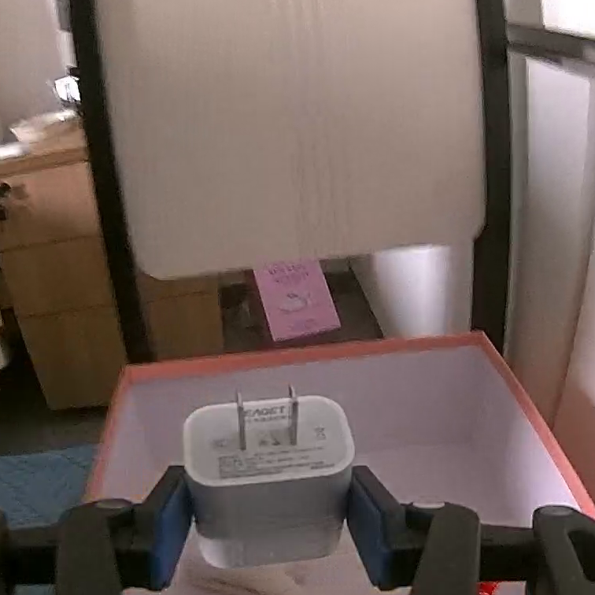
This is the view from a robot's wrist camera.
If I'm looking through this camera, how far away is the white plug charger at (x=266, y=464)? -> Roughly 11.7 cm
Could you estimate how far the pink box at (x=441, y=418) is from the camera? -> Roughly 49.7 cm
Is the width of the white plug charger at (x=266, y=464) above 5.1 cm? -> No
